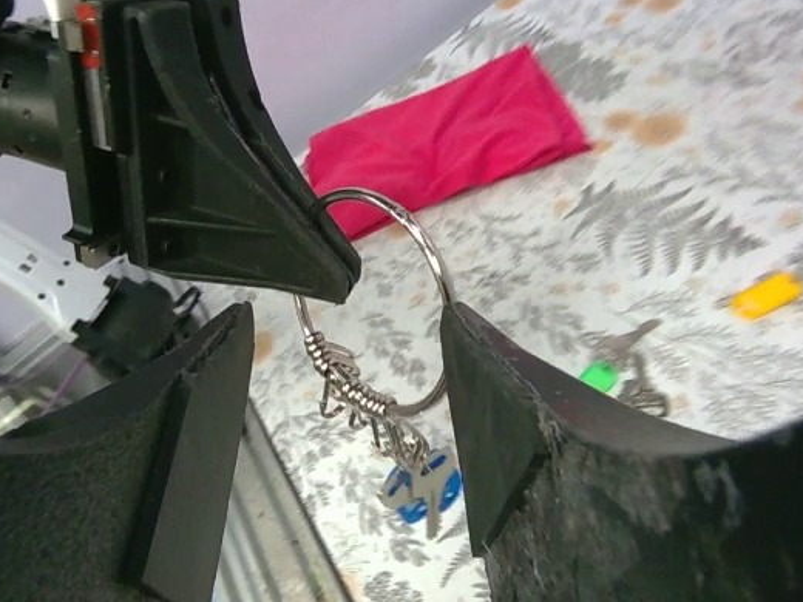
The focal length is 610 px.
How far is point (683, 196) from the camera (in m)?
0.517
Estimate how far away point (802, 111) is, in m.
0.519
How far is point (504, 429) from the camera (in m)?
0.091
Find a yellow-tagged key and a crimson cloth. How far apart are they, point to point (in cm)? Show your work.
Yellow-tagged key: pixel (780, 289), depth ≈ 42.4 cm
Crimson cloth: pixel (494, 124), depth ≈ 65.6 cm
Difference in the image plane ≈ 21.9 cm
Depth difference = 65.6 − 42.4 = 23.2 cm
Straight-line distance = √(difference in the image plane² + depth difference²) = √(21.9² + 23.2²) = 31.9 cm
